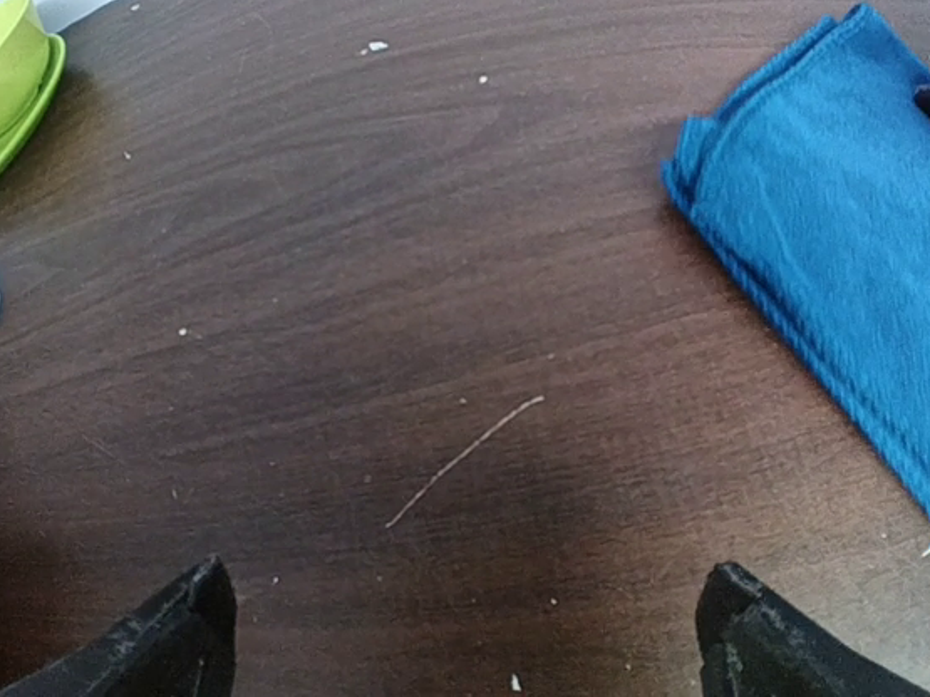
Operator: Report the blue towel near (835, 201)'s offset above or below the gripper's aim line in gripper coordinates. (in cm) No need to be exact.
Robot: In the gripper's own frame, the vertical correction needed to align with the blue towel near (835, 201) is 6 cm up.
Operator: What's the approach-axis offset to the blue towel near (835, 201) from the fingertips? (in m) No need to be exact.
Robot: I'd say 0.09 m.
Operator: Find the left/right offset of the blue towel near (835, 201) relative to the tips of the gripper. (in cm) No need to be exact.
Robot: For the blue towel near (835, 201): 12 cm to the right.
